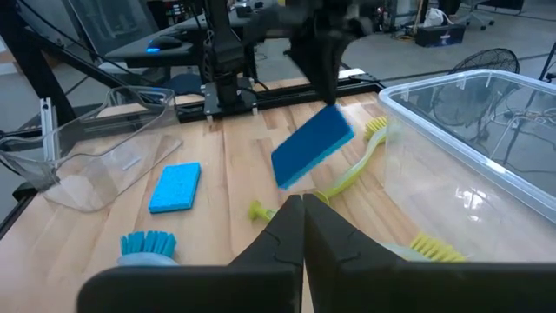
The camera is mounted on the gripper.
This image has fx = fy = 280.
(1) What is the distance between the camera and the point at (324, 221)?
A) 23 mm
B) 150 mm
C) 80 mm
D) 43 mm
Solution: C
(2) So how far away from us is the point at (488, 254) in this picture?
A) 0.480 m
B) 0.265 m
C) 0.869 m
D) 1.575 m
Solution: B
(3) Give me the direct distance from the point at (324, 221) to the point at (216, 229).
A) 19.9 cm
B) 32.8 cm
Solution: B
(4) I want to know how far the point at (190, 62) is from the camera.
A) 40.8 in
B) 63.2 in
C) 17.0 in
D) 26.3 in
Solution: A
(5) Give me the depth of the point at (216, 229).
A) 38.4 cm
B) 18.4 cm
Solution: A
